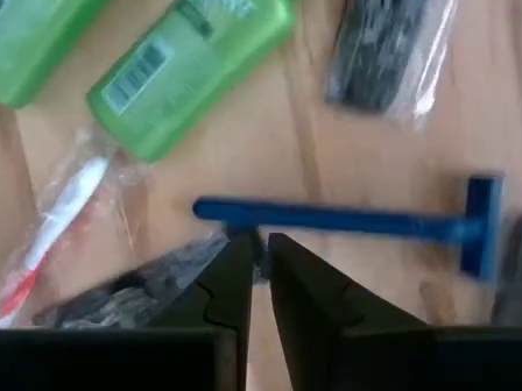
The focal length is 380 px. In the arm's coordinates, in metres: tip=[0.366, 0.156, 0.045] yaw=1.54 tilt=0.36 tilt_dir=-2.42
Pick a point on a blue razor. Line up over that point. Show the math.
Blue razor: at (350, 219)
Where the gripper would land: (281, 220)
Error right in the picture ≈ 0.026 m
Error up in the picture ≈ 0.002 m
Picture right, in the arm's axes = (cos(yaw), sin(yaw)) = (cos(1.54), sin(1.54)) = (0.031, 1.000)
Picture up, in the arm's axes = (-sin(yaw), cos(yaw)) = (-1.000, 0.031)
Move = error right · picture right + error up · picture up = 0.026 · (0.031, 1.000) + 0.002 · (-1.000, 0.031) = (-0.001, 0.026) m
New position = tip + move = (0.366, 0.156) + (-0.001, 0.026) = (0.365, 0.182) m
Length of the move = √((-0.001)² + 0.026²) = 0.026 m
Lined up to begin with (within 0.02 m)? 0.026 ≥ 0.02, so no
